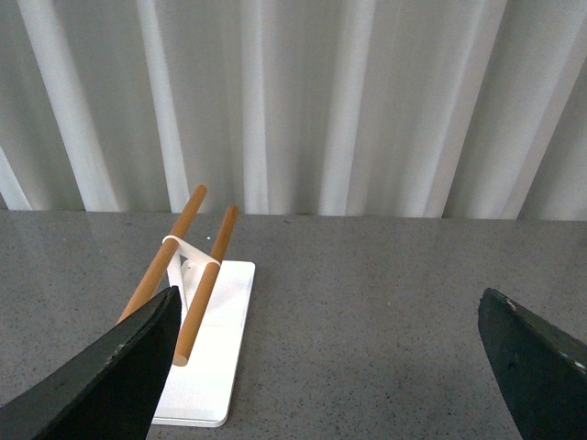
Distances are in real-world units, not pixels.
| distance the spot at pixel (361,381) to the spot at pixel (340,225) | 32.7 cm |
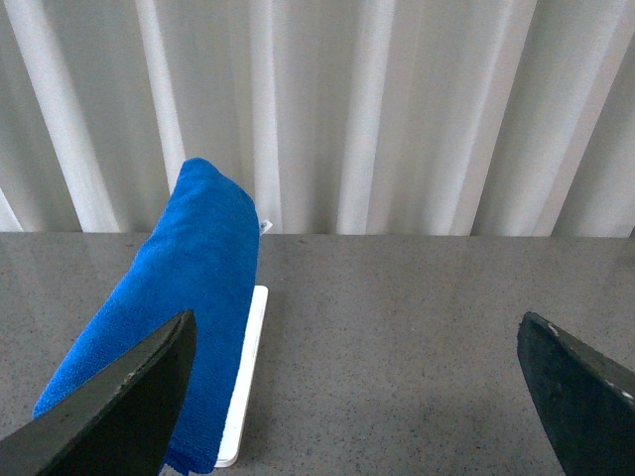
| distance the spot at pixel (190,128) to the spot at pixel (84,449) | 57.7 cm |
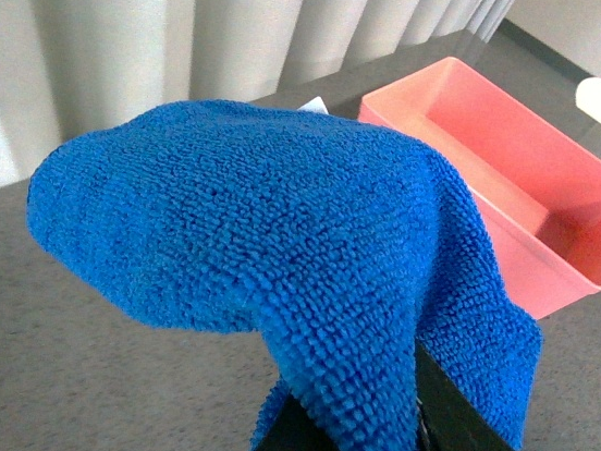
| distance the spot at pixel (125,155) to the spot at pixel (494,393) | 10.7 cm |
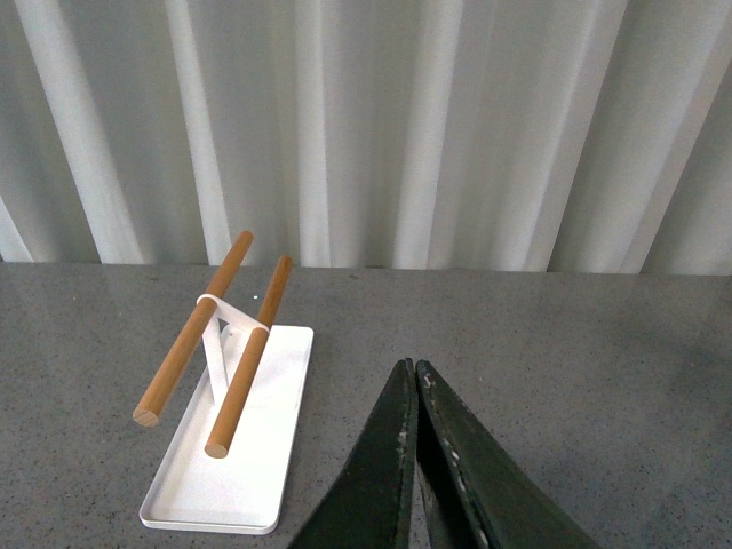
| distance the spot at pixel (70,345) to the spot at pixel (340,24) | 47.4 cm |
